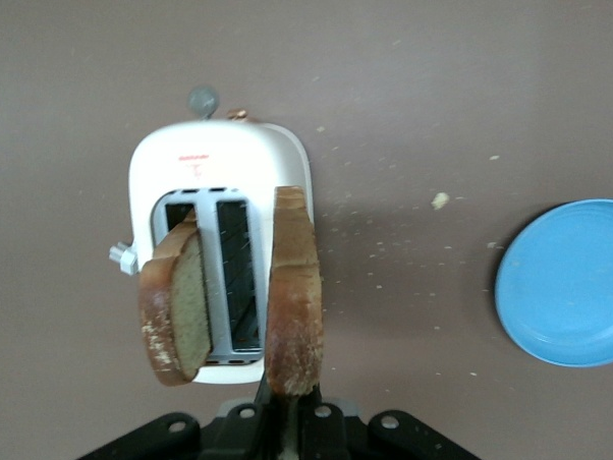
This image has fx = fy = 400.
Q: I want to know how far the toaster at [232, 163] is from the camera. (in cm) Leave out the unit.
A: 29.8
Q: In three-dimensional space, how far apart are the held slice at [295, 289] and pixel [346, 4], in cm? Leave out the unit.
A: 38.8
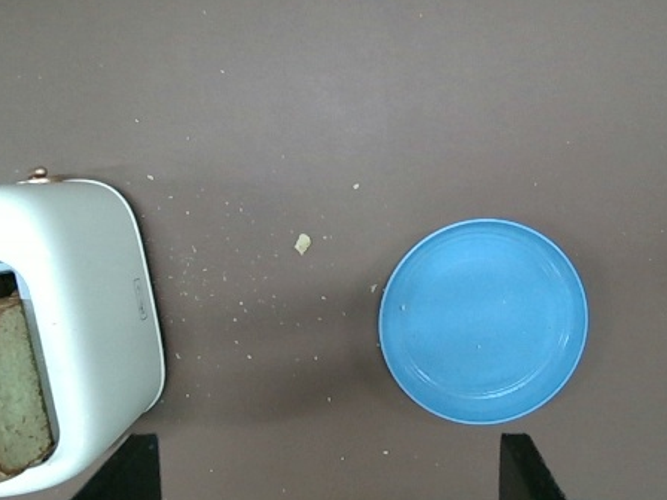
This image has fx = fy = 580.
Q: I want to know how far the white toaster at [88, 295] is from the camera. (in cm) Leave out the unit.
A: 44.1
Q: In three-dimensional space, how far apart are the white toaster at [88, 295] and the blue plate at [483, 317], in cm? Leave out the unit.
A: 35.0
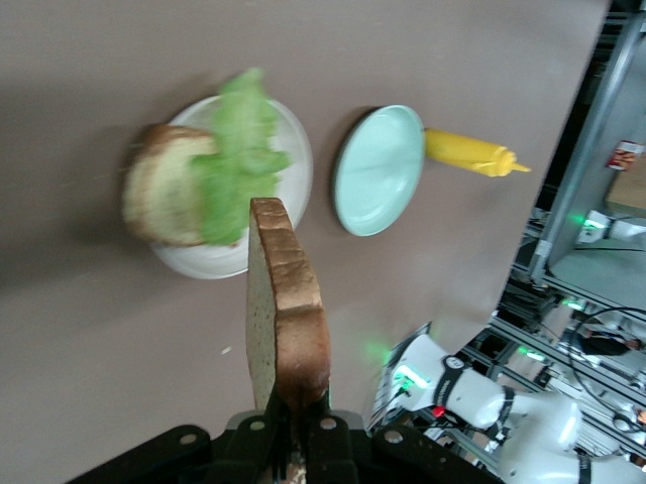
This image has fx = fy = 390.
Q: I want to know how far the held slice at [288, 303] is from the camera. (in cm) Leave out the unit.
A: 12.9
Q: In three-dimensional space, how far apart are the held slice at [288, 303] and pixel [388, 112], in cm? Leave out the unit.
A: 48.5
